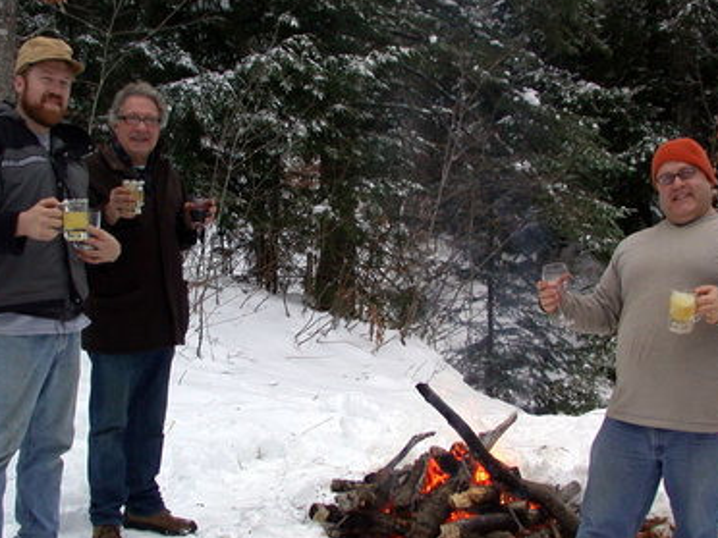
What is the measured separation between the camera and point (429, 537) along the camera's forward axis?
4.43m

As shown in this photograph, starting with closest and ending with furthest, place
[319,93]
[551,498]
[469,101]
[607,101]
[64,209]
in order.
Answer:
[64,209]
[551,498]
[319,93]
[469,101]
[607,101]

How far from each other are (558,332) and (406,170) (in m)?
4.32

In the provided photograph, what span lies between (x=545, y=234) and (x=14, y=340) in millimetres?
11341

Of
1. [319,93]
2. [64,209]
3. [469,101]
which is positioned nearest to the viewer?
[64,209]

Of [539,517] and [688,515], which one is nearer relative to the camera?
[688,515]

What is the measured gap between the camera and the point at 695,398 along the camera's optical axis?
330cm

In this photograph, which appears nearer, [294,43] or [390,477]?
[390,477]

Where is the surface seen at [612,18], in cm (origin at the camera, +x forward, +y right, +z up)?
(1608, 476, 471)

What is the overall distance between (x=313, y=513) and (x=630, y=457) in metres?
1.96

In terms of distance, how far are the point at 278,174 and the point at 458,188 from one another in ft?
8.65

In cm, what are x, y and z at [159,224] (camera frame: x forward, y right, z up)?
(423, -99, 22)

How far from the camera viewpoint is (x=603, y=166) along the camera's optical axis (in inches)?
506

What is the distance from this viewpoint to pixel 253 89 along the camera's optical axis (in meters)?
10.3

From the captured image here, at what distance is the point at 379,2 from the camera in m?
11.0

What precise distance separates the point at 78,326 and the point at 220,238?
24.4 feet

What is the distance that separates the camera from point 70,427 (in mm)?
3702

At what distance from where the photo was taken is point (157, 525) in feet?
14.5

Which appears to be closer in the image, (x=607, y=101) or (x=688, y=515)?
(x=688, y=515)

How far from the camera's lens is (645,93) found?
16.5 meters

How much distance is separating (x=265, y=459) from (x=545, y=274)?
273 centimetres

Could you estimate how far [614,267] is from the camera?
3.71 meters

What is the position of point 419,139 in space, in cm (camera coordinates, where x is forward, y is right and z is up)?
(1209, 86, 183)
